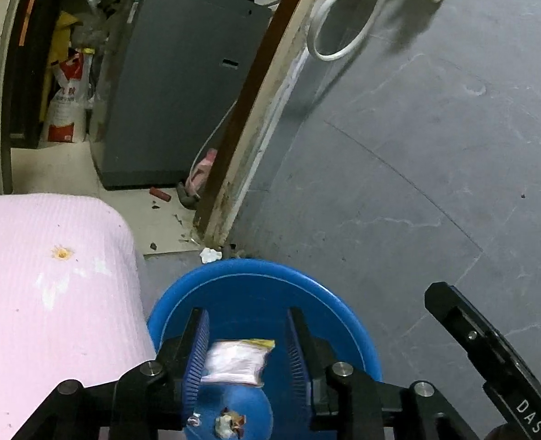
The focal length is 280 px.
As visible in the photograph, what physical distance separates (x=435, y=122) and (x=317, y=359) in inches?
24.21

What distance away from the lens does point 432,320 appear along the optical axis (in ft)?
1.70

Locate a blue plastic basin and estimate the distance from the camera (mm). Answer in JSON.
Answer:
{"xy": [265, 276], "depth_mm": 365}

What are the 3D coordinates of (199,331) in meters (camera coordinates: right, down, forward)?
(-0.026, 0.041, 0.096)

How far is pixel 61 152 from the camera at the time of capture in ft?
3.52

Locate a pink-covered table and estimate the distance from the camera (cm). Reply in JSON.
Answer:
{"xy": [13, 292], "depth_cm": 10.7}

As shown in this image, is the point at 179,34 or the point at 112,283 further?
the point at 179,34

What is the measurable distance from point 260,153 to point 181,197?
0.49 meters

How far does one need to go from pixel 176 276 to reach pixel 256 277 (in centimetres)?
55.3

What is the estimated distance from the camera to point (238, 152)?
0.83 meters

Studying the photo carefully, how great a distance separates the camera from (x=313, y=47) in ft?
1.82

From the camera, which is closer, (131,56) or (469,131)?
(469,131)

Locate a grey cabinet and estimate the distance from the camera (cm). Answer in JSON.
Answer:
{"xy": [178, 87], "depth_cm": 90.0}

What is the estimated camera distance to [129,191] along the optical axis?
1.06 meters

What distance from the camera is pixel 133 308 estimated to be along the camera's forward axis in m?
0.16

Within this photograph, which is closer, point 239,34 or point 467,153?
point 467,153

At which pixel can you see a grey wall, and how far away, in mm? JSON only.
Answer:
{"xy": [448, 164], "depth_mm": 499}

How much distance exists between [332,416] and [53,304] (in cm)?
15.1

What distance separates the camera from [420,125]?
21.29 inches

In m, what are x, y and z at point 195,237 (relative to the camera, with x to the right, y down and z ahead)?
(-0.278, 0.063, 1.010)

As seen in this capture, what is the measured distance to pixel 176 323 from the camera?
11.01 inches
